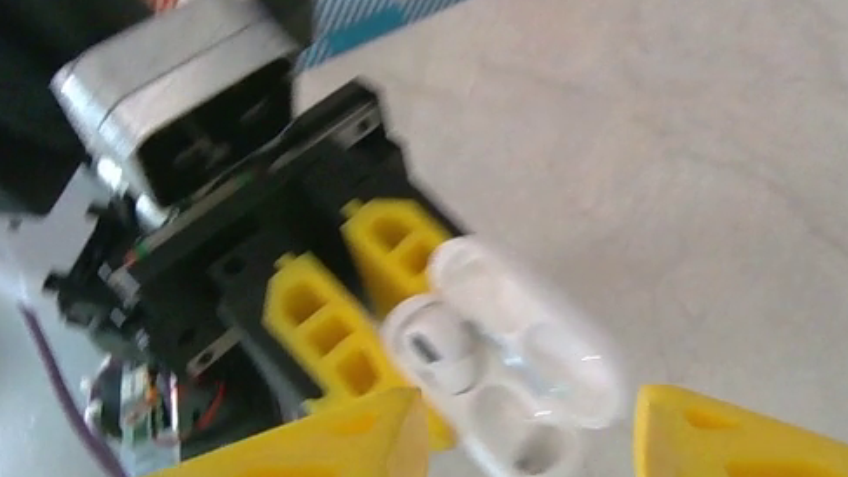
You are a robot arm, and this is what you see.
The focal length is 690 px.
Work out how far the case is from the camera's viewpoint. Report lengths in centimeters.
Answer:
16.9
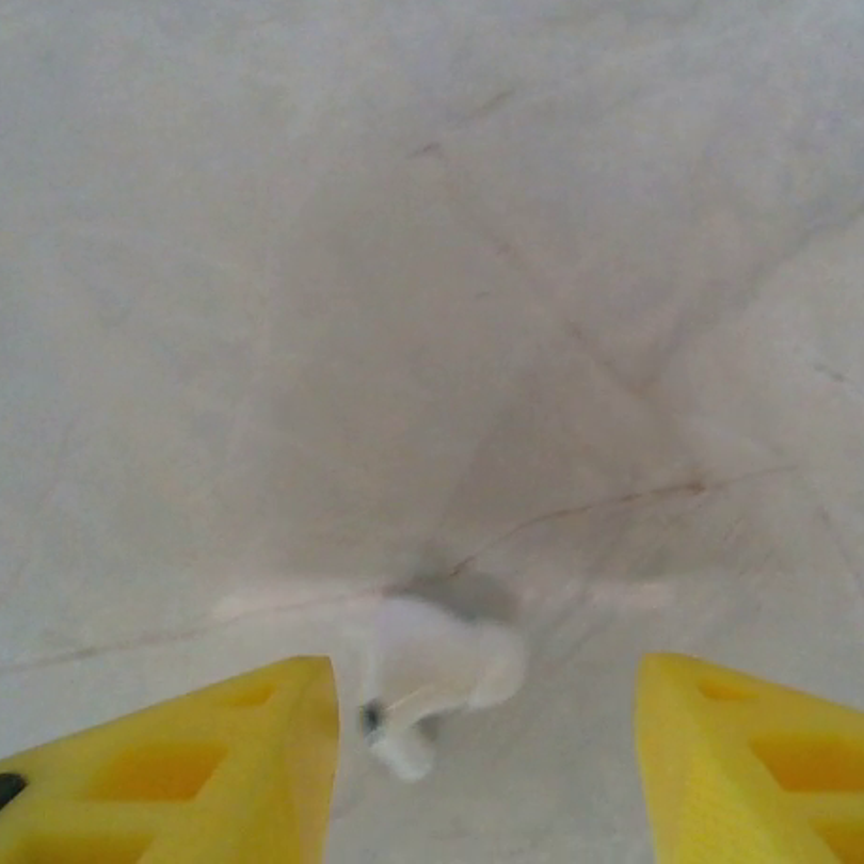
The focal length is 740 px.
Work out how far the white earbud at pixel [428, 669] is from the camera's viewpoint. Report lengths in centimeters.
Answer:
10.7
